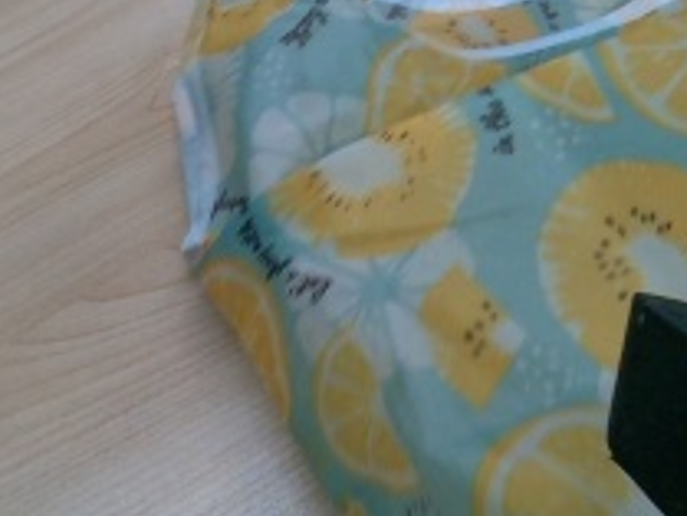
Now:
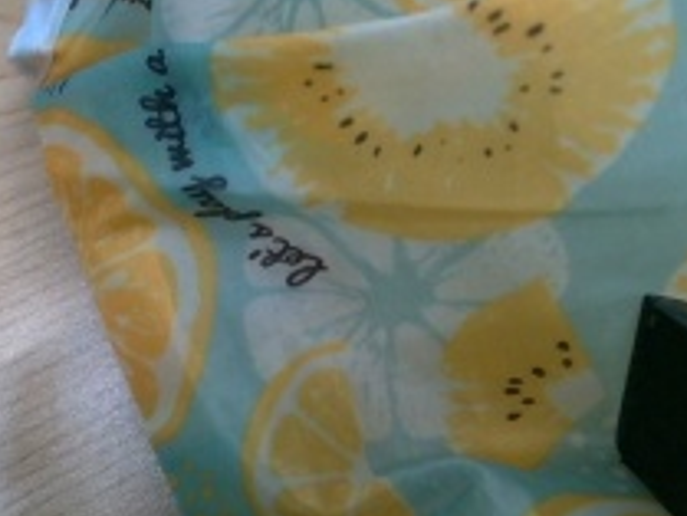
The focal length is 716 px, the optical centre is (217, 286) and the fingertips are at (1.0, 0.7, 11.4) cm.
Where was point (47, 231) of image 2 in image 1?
[217, 369]
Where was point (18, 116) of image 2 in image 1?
[192, 303]
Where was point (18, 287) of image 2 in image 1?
[200, 405]
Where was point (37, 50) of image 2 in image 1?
[195, 244]
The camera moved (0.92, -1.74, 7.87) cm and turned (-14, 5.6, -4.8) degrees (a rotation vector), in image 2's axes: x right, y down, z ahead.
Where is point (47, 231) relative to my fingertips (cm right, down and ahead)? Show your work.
Match in image 1: (217, 369)
Lens distortion: small
Corrected for the turn = (217, 369) rotated by (14, -5.6, 4.8) degrees = (147, 190)
Disparity in x = 147 - 47 = 100 px
Pixels from centre = 147 - 217 = -70 px
Depth = (focal length * move right - pixels from centre * move ahead) / disparity = (716 * 0.92 - (-70) * 7.87) / 100 = (658.72 - (-550.9)) / 100 = 1209.62 / 100 = 12.1 cm
Right of the camera = (x - centre x) * depth / focal length = (47 - 217) * 12.1 / 716 = -2.9 cm
Down from the camera = (y - centre y) * depth / focal length = (231 - 286) * 12.1 / 716 = -0.9 cm
From the fingertips = (right, down, depth) - fingertips = (-2.9, -0.9, 12.1) - (1.0, 0.7, 11.4) = (-3.9, -1.6, 0.7) cm
Would closing now pinch that exact spot? maybe
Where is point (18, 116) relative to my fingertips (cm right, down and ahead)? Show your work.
Match in image 1: (192, 303)
Lens distortion: small
Corrected for the turn = (192, 303) rotated by (14, -5.6, 4.8) degrees = (126, 120)
Disparity in x = 126 - 18 = 108 px
Pixels from centre = 126 - 217 = -91 px
Depth = (focal length * move right - pixels from centre * move ahead) / disparity = (716 * 0.92 - (-91) * 7.87) / 108 = (658.72 - (-716.17)) / 108 = 1374.89 / 108 = 12.7 cm
Right of the camera = (x - centre x) * depth / focal length = (18 - 217) * 12.7 / 716 = -3.5 cm
Down from the camera = (y - centre y) * depth / focal length = (116 - 286) * 12.7 / 716 = -3.0 cm
From the fingertips = (right, down, depth) - fingertips = (-3.5, -3.0, 12.7) - (1.0, 0.7, 11.4) = (-4.5, -3.7, 1.3) cm
Would closing now pinch that exact spot? no
